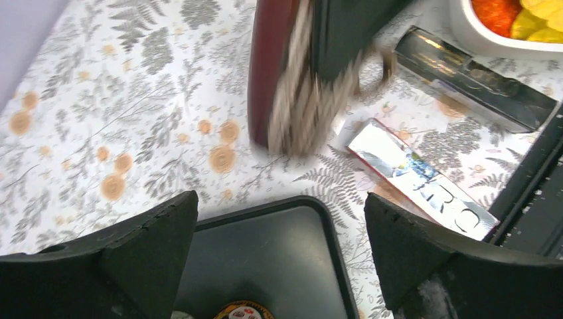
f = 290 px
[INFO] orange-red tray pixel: can't see any orange-red tray
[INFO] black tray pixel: (265, 259)
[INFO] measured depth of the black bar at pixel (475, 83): 33.1 centimeters
